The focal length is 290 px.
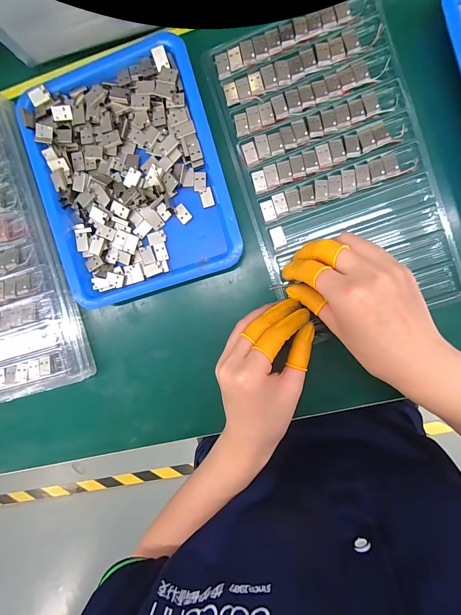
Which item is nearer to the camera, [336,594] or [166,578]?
[336,594]

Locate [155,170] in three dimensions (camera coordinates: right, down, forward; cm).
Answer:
(-7.0, -12.9, 27.5)

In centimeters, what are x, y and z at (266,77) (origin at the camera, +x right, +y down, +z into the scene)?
(3.3, -21.0, 26.6)

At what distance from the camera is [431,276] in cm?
27.0

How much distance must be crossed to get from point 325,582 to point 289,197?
0.936ft

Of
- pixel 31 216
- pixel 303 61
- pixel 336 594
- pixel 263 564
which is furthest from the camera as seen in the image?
pixel 31 216

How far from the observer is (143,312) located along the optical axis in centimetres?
30.7

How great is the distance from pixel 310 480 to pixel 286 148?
0.297m

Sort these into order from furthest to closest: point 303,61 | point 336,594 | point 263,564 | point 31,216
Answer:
point 31,216, point 303,61, point 263,564, point 336,594

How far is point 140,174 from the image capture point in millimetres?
280

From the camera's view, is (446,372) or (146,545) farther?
(146,545)

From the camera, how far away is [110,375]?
1.032 feet

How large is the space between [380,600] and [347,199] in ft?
0.919

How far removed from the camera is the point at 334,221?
27.2 cm

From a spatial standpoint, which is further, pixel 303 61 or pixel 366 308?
pixel 303 61

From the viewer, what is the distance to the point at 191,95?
261 millimetres

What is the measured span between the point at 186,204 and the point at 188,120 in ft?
0.244

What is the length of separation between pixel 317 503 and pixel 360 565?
0.055 m

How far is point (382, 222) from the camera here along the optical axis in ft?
0.898

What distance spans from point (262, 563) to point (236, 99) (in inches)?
14.79

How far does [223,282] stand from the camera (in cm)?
29.6

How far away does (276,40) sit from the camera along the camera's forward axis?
0.263 metres

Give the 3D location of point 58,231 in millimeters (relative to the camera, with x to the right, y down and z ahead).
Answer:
(-167, -74, 283)
